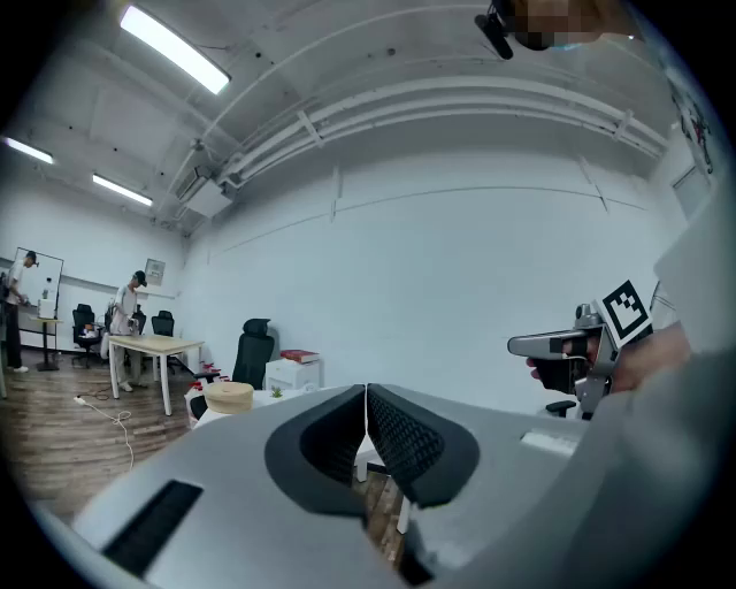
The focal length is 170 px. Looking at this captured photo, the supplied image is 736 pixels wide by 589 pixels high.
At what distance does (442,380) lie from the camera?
39.73 inches

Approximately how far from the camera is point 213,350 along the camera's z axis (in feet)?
6.588

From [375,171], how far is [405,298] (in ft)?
4.082

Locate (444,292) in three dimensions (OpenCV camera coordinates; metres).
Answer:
(0.504, -0.021, 1.092)

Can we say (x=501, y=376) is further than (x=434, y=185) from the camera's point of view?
No

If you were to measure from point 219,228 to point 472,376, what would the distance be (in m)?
4.156

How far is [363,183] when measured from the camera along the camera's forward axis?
1.470 m

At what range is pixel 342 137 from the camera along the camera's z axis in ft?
5.707

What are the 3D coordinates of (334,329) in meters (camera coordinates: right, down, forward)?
(-0.265, 0.264, 1.333)

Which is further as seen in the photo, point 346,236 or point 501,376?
point 346,236

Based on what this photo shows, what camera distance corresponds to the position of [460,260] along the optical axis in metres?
1.083

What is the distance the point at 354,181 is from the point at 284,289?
49.59 inches

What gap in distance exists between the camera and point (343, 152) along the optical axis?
65.57 inches

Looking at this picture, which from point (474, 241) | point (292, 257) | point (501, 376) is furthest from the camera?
point (292, 257)

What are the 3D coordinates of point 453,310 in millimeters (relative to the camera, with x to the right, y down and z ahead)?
(553, 91, 1055)

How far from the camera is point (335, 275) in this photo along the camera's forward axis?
1406mm

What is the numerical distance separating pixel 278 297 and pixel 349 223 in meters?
0.975

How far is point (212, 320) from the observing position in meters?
2.111

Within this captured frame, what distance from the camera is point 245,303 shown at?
1.814 m

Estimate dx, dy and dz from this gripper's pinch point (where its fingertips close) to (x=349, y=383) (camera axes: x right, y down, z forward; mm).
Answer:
(-150, 606, 1112)

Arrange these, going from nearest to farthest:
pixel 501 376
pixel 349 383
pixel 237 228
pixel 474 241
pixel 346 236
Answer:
pixel 501 376 → pixel 474 241 → pixel 349 383 → pixel 346 236 → pixel 237 228

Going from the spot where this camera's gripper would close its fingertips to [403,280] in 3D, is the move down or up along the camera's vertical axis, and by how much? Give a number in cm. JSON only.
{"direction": "up", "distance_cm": 16.5}

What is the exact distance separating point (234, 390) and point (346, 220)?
56.83 inches

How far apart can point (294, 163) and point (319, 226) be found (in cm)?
134.2

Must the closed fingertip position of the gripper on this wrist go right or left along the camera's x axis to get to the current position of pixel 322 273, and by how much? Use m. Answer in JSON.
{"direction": "left", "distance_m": 0.397}

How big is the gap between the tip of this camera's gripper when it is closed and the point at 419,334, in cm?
107.1

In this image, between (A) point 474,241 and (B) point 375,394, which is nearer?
(B) point 375,394
